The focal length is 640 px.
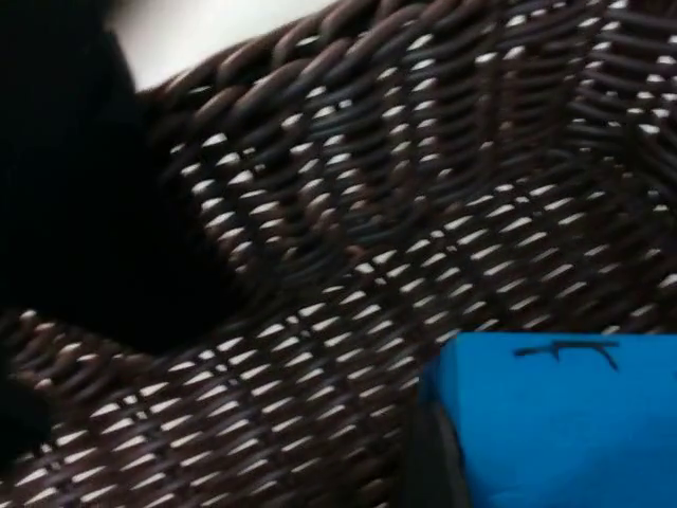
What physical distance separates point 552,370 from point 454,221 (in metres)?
0.113

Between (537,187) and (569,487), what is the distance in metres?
0.139

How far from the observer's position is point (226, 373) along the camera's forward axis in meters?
0.197

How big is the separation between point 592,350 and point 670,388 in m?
0.012

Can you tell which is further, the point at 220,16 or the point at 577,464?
the point at 220,16

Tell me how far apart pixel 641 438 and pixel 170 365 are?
14.0 cm

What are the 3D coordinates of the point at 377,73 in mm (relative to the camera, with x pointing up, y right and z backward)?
(49, 10, -159)

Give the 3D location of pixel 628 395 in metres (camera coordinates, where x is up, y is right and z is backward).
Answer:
(-0.019, 0.046, -0.102)

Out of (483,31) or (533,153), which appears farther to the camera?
(533,153)

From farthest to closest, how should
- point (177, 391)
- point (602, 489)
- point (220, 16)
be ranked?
point (220, 16), point (177, 391), point (602, 489)

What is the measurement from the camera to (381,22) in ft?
0.496

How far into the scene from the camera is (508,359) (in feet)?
0.348

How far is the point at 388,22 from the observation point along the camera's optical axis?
15.1 centimetres

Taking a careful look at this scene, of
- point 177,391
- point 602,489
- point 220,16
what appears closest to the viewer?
point 602,489

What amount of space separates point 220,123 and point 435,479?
0.322 ft

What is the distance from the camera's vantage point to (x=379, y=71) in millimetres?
159

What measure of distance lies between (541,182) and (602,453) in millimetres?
135

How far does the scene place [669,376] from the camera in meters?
0.104

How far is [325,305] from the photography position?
20.3cm

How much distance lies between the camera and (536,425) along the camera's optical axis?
99 millimetres

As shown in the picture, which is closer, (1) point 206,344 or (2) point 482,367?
(2) point 482,367

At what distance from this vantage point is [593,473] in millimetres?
96

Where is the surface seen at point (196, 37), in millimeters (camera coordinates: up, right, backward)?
(119, -72, -329)
